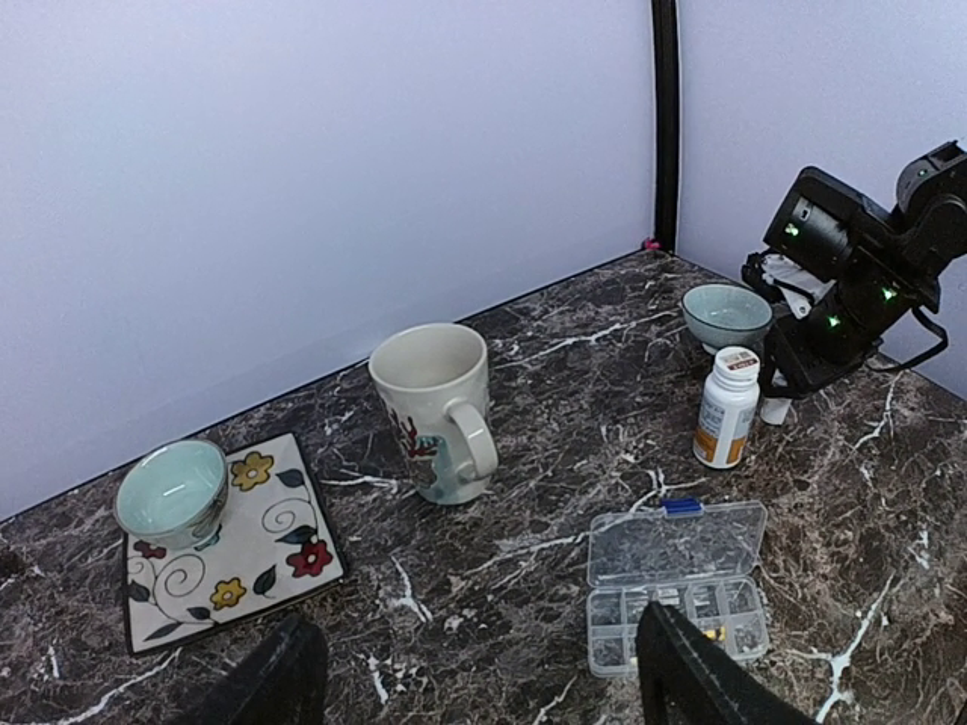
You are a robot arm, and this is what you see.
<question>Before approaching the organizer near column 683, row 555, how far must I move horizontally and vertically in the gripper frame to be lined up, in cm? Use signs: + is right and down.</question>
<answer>15.4, 18.1</answer>
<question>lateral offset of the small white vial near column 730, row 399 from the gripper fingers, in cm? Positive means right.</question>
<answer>21.0</answer>
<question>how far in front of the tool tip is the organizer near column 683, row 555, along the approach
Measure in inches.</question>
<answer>7.7</answer>
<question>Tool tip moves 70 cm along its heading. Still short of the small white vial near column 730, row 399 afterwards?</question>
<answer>No.</answer>
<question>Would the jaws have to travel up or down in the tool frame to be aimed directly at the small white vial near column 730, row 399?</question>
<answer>down</answer>
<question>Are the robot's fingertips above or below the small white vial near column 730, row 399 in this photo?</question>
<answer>Below.</answer>
